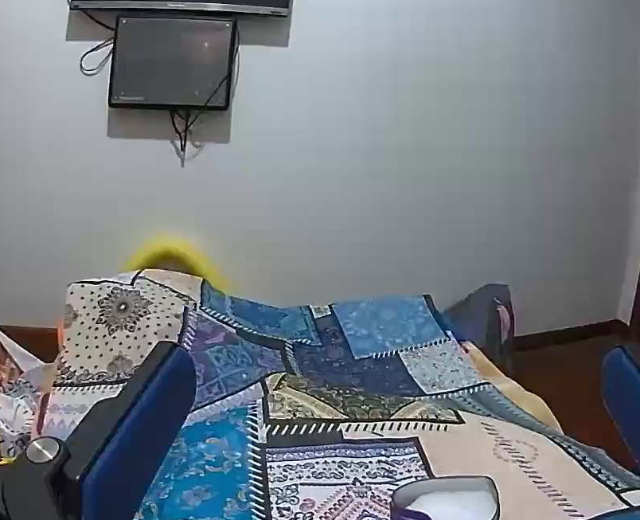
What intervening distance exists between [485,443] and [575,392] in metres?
1.461

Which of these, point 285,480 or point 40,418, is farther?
point 40,418

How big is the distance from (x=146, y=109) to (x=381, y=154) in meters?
0.808

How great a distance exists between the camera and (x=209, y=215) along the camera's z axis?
5.200ft

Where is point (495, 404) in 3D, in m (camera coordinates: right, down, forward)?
(0.274, 0.238, 0.731)

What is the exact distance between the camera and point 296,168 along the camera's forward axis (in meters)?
1.604

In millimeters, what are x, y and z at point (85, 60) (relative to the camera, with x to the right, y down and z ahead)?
(-783, -610, 1361)

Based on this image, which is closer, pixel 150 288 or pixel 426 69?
pixel 150 288

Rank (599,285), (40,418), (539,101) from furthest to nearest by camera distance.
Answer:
(599,285) → (539,101) → (40,418)

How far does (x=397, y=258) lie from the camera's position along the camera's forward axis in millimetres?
1769

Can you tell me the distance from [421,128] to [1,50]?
1.514 metres

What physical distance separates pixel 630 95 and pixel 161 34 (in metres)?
1.970

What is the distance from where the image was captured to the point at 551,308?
2011mm

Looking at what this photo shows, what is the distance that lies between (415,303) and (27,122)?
1.339 meters

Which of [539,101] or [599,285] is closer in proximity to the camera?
[539,101]

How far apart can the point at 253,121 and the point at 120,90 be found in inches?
17.59

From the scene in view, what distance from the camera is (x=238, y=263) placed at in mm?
1649

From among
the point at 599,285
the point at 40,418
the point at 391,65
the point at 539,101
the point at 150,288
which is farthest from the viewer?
the point at 599,285

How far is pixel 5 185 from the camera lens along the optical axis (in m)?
1.401

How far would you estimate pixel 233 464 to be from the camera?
1.538ft

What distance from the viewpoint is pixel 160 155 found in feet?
4.919

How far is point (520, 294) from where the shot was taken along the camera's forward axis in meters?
1.942

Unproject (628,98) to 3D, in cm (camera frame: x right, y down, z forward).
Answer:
(139.0, -72.1, 181.8)
